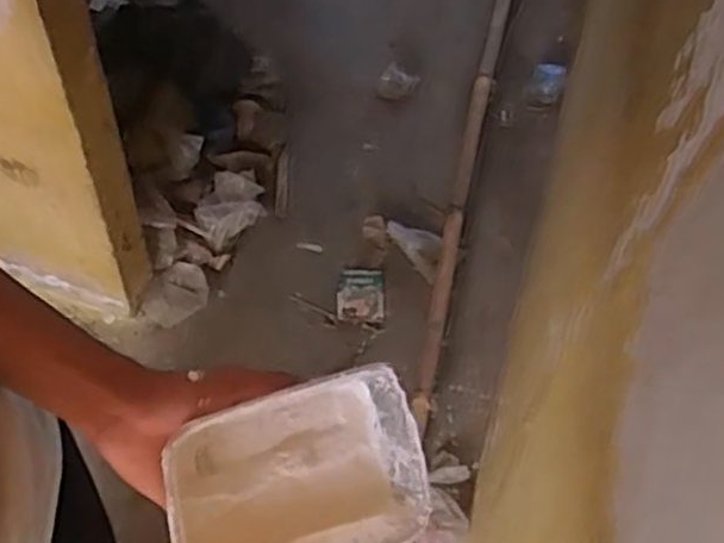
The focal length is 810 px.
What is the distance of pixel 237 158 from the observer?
170.3cm

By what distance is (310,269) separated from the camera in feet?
5.470

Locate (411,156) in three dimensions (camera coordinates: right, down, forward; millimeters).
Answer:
(107, -255, 1808)

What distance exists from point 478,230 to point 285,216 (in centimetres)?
43.4

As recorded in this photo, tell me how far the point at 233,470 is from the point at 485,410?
1067 mm

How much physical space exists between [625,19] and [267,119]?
72.4 cm

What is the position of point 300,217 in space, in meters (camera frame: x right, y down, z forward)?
(-0.130, -0.115, 1.701)

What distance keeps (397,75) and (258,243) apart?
0.561m

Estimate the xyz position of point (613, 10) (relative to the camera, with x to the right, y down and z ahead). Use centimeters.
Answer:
(44.6, -46.8, 149.3)

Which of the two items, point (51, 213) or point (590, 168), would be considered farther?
point (590, 168)

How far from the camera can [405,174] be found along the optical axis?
5.869 ft

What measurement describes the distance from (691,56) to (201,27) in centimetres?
95.5

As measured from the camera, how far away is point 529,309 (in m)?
1.505

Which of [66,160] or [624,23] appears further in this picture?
[624,23]

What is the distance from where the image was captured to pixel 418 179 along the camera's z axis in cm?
177.7

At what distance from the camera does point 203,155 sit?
1750 millimetres

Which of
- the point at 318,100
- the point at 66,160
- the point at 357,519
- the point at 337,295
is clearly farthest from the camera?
the point at 318,100

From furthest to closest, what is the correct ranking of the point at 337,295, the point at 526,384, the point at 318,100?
the point at 318,100
the point at 337,295
the point at 526,384

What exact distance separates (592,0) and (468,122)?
1.135 ft

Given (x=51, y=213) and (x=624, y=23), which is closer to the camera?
(x=51, y=213)

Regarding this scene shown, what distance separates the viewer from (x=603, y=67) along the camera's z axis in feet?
5.064

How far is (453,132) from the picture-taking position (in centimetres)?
184.0

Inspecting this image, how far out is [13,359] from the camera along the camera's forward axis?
472 mm
